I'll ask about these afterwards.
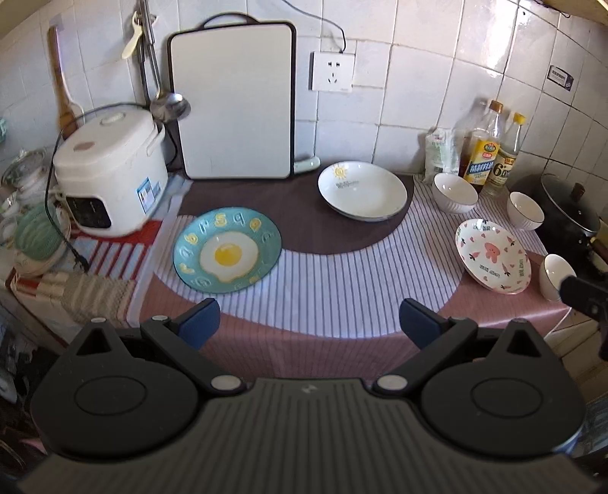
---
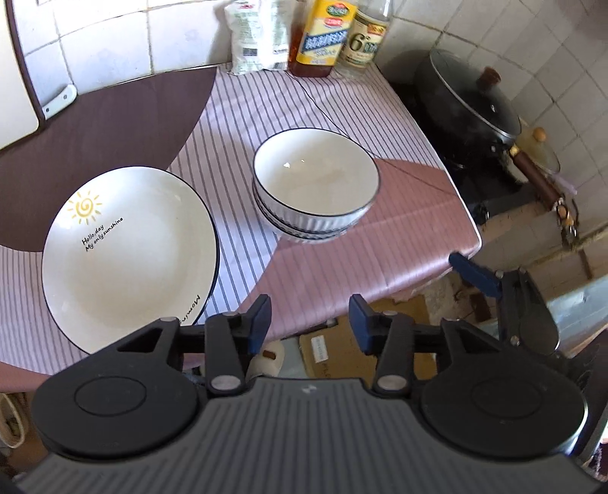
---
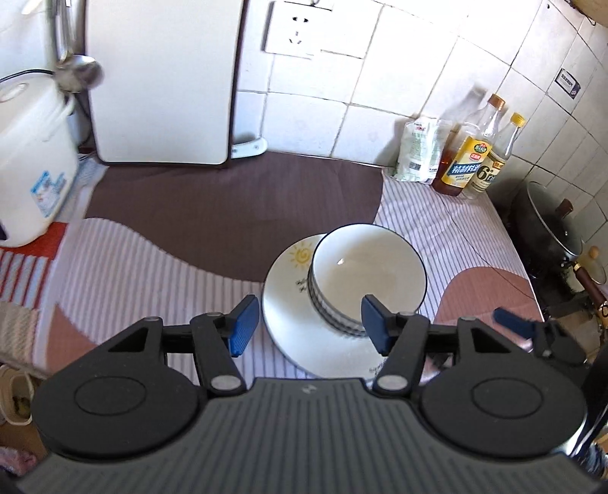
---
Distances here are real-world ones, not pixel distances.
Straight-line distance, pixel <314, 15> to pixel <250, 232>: 354 mm.
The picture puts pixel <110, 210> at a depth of 386 mm.
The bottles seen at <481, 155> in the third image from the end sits 597 mm from the camera.
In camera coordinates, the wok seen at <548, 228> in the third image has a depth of 482 mm.
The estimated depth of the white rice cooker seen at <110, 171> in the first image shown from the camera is 414 mm.
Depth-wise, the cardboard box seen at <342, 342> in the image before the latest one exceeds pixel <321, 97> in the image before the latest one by 570 mm.
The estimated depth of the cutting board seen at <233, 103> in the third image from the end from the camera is 550 mm.
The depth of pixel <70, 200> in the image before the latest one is 232 mm.
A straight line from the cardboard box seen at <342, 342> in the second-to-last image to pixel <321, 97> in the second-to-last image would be 862 mm long.
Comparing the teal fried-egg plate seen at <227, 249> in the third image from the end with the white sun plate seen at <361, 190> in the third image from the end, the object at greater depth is the white sun plate.
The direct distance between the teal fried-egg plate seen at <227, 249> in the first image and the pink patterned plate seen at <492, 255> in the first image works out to 549 mm.
